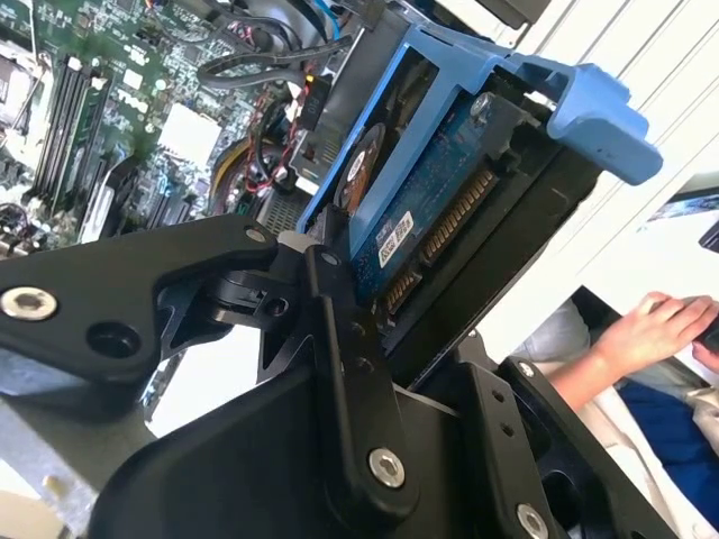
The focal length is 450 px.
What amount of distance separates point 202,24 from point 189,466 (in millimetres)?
392

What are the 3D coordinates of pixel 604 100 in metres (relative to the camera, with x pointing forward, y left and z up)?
(0.085, -0.048, 0.032)

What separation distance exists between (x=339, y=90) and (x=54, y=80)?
0.925 ft

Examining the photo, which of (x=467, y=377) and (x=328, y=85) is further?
(x=328, y=85)

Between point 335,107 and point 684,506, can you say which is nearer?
point 335,107

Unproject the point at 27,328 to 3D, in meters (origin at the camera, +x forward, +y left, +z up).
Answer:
(0.060, 0.045, -0.008)

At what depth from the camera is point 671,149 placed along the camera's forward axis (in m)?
0.428

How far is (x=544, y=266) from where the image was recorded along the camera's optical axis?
502 millimetres

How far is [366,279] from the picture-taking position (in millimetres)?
126

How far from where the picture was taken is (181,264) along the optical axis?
0.285 ft

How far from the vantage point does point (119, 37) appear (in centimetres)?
36.7

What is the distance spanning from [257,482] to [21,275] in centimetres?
4.7

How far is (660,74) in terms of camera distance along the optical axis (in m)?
0.393

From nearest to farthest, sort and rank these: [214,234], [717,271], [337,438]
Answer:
1. [337,438]
2. [214,234]
3. [717,271]

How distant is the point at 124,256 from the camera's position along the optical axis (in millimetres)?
81

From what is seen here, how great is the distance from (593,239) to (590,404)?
0.338 m

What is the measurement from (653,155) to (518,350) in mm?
707

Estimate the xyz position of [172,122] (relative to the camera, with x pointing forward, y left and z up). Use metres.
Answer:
(0.397, 0.166, 0.130)

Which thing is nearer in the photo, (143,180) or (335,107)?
(335,107)

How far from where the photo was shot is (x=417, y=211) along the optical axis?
4.57 inches

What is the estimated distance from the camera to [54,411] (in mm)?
62

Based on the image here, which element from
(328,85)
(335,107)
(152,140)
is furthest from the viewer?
(152,140)

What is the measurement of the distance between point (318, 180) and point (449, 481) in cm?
23.4
